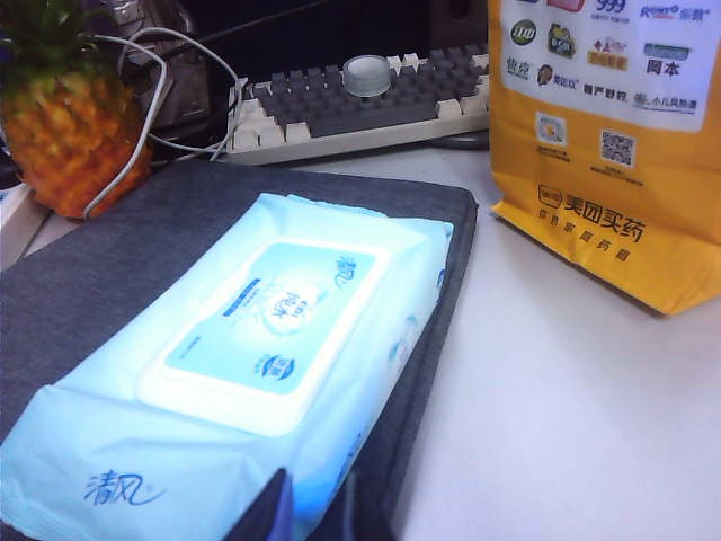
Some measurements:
Prompt: Could you work out how far sideways the hand needs to shift to line up with the wipes pack at column 242, row 372?
Response: left 41 mm

Prompt: How far is the wipes pack at column 242, row 372 from where the picture was taken?
Response: ~198 mm

